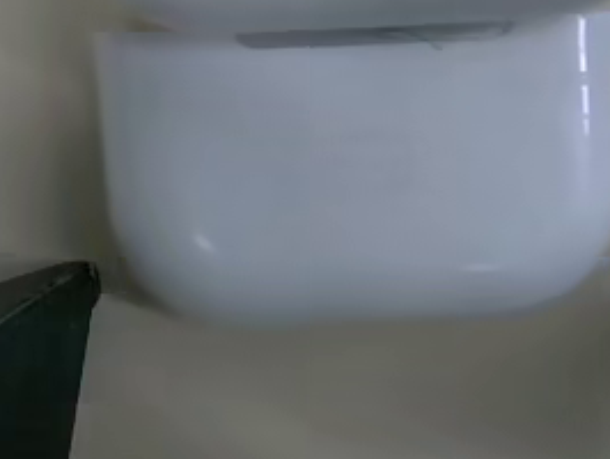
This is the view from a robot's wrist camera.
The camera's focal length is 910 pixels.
Give a pixel on the white case, and its distance along the optical axis in cm. Answer: (368,40), 7.5 cm
Distance of the spot at (269,262) from the lens (cm)? Answer: 8.0
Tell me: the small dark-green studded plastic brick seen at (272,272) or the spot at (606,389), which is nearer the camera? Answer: No small dark-green studded plastic brick visible.
Determine whether the spot at (356,173) or the spot at (221,393) is closer to the camera. Answer: spot at (356,173)
